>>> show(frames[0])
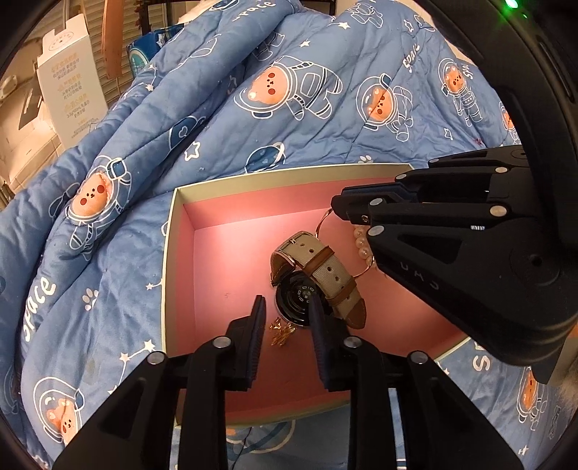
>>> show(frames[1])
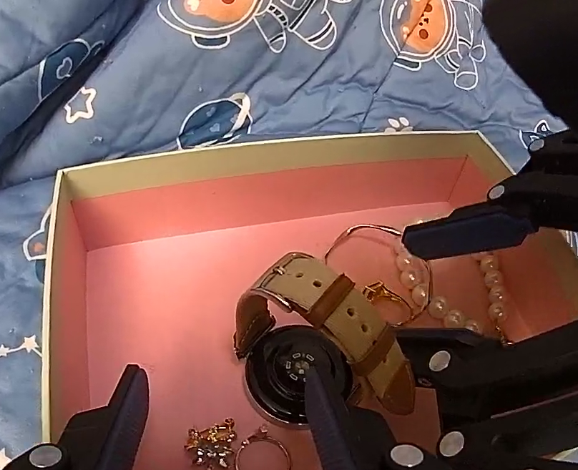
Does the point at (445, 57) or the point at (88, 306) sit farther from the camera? Looks like the point at (445, 57).
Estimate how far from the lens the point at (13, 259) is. It's 6.8 inches away.
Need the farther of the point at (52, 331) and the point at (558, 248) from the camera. Farther: the point at (558, 248)
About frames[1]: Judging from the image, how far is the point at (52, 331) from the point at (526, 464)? Somewhere around 4.9 inches.
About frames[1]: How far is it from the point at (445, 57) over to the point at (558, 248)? That's roughly 7.3 inches.
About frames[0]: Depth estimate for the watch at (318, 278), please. I'd estimate 3.9 inches.
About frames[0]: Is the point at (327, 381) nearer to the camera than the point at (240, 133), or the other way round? The point at (327, 381) sits closer.
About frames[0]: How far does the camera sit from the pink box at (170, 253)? Its depth is about 4.5 inches.
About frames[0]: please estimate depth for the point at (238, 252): 6.7 inches or so.
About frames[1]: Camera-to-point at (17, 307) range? Maybe 6.2 inches.
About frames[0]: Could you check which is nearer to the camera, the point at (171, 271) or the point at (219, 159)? The point at (171, 271), it seems.
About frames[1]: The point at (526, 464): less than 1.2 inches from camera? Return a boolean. false
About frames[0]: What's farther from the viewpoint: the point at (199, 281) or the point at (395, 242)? Looks like the point at (199, 281).
